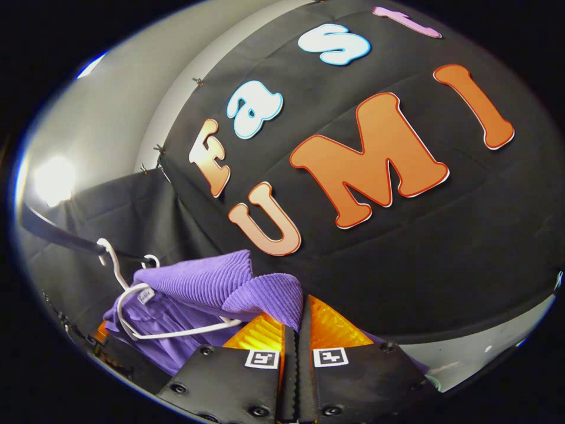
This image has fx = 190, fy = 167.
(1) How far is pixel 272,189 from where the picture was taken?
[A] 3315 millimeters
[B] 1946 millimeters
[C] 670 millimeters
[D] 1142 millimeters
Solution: C
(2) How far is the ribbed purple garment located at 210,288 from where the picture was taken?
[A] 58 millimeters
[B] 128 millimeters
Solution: B
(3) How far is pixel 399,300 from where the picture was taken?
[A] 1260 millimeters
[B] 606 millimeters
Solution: B
